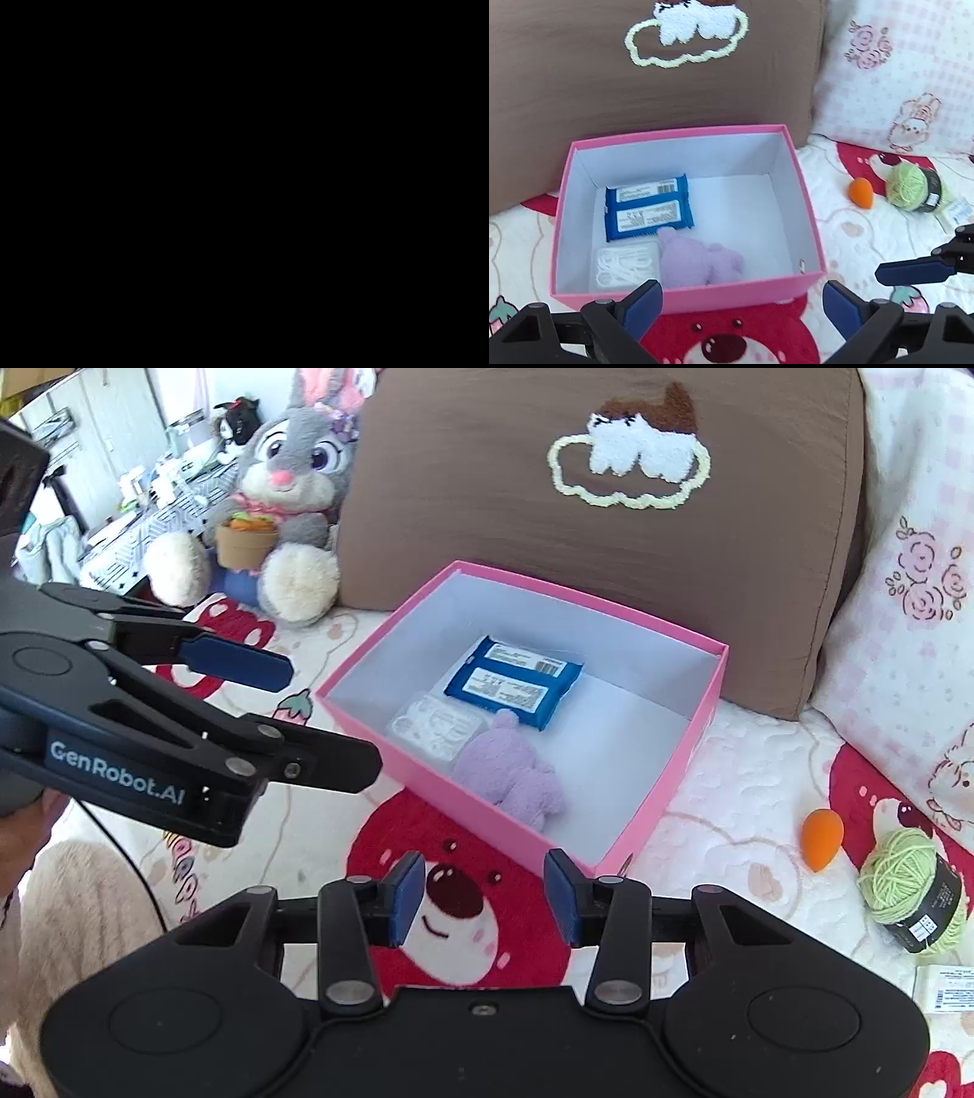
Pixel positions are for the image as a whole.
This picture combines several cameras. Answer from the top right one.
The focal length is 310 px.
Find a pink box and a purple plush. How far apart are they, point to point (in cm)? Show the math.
Pink box: at (691, 295), depth ≈ 29.6 cm
Purple plush: at (698, 262), depth ≈ 36.8 cm
Gap across the image ≈ 2.2 cm
Depth gap = 36.8 - 29.6 = 7.2 cm
Total distance = sqrt(gap across the image^2 + depth gap^2) = sqrt(2.2^2 + 7.2^2) = 7.5 cm
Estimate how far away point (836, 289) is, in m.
0.131
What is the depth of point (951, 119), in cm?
48.6
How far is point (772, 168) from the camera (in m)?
0.467
